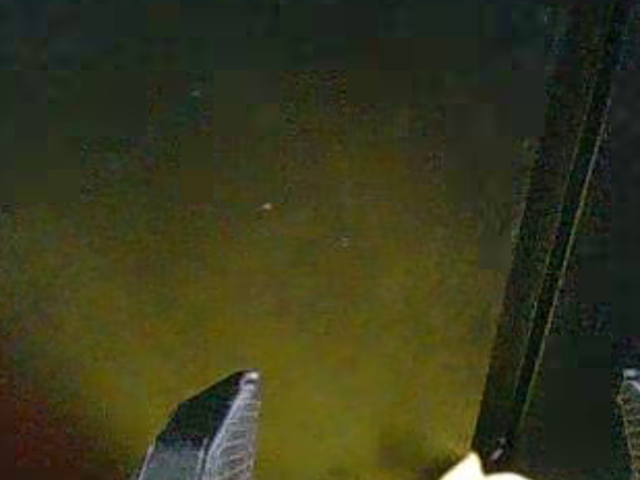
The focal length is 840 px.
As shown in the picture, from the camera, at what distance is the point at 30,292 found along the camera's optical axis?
0.896 feet

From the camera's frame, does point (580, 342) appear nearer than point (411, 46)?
No

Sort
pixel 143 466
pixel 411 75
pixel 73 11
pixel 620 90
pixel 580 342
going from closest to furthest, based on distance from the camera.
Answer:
pixel 143 466 → pixel 73 11 → pixel 411 75 → pixel 620 90 → pixel 580 342

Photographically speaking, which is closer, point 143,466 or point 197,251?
point 143,466

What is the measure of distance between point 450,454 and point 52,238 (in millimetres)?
201

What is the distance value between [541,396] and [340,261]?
0.525 ft

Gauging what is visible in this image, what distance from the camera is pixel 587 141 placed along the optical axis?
0.336 metres

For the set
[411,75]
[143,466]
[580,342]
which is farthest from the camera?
[580,342]

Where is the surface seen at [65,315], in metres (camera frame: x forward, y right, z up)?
(0.281, -0.085, -0.026)

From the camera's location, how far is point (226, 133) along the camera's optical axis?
0.267 metres

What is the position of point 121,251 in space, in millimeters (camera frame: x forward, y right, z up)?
(275, -65, -4)

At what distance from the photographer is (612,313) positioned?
39.1 centimetres

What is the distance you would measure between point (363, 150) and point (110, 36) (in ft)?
0.294

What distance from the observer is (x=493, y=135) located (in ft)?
0.983

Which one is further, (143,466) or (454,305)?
(454,305)

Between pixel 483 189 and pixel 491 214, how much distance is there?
1.2 centimetres

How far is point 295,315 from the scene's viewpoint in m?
0.308

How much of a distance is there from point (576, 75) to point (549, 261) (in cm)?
8.6

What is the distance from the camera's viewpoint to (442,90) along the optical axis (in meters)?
0.284

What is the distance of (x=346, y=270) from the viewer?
30.5 centimetres

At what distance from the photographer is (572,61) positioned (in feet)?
1.029

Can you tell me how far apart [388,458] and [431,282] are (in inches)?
3.50

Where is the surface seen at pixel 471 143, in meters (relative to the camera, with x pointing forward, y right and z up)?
(0.298, 0.054, 0.034)
